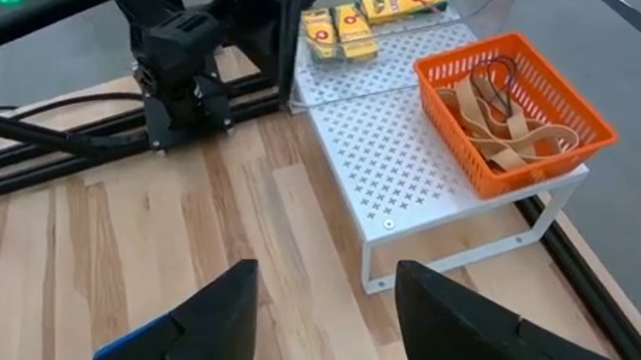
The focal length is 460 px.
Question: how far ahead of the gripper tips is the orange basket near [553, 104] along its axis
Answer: about 13.2 in

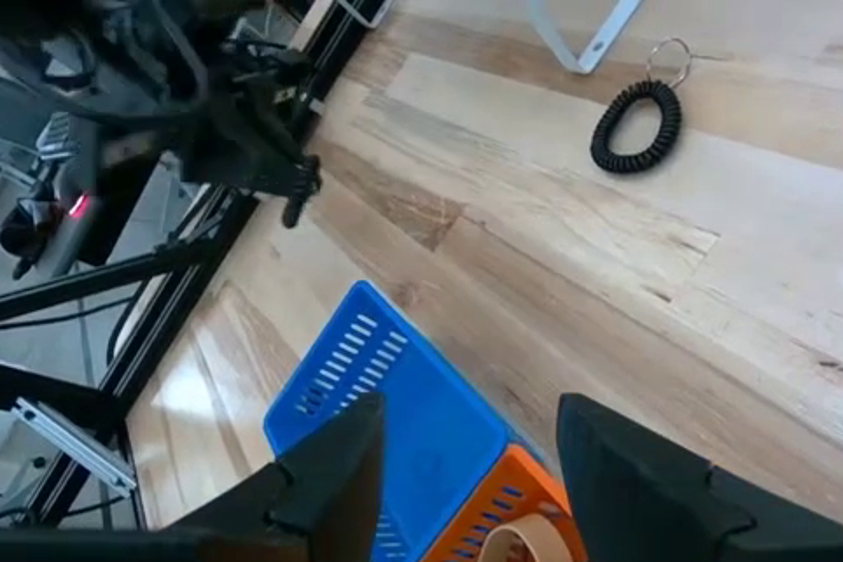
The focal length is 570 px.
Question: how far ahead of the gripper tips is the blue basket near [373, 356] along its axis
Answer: about 9.4 in

